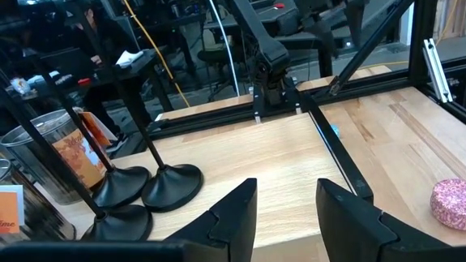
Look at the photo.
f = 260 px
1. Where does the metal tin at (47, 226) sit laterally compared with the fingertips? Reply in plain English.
I need to move sideways to line up with the metal tin at (47, 226), and the move is 20.4 cm left.
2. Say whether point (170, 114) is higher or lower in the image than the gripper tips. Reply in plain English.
Point (170, 114) is higher in the image.
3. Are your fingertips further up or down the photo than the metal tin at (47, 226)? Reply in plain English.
The fingertips are further up in the photo.
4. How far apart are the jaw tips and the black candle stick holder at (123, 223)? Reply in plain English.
Straight-line range from the fingertips to the black candle stick holder at (123, 223): 19.9 cm.
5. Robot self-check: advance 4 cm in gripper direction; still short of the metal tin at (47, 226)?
Yes
